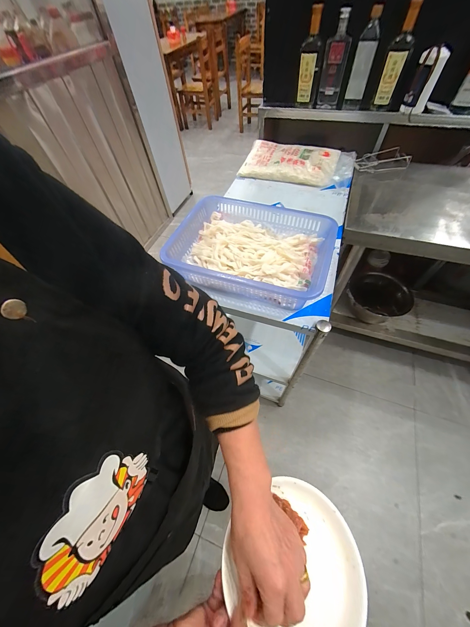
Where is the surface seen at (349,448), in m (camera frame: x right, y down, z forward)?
(0.524, 0.621, 1.054)

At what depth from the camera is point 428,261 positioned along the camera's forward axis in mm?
1199

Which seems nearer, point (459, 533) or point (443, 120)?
point (443, 120)

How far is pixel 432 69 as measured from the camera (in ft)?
2.388

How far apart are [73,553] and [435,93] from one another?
1.325 meters

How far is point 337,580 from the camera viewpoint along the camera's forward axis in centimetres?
29.4

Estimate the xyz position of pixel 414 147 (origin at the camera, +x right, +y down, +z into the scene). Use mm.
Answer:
(712, -659, 911)

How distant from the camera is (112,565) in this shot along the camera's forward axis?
0.760 feet

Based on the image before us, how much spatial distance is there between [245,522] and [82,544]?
0.608ft

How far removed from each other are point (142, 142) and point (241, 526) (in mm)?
2048

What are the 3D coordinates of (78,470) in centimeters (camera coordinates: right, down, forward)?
(-9.9, 10.0, 14.6)

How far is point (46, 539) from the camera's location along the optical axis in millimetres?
130

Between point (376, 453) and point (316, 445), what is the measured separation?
0.871 feet

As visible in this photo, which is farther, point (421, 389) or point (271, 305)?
point (421, 389)

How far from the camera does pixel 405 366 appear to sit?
1.230 m

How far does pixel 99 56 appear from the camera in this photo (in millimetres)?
1264

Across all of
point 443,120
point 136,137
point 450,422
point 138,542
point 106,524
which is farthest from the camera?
point 136,137

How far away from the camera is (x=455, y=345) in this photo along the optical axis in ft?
3.621

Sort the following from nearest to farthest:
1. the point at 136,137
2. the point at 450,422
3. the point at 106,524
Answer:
1. the point at 106,524
2. the point at 450,422
3. the point at 136,137

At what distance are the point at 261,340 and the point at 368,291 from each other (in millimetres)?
719

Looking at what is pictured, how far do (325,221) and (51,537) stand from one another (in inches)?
27.36

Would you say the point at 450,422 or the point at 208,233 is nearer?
the point at 208,233

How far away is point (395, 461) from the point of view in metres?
1.028
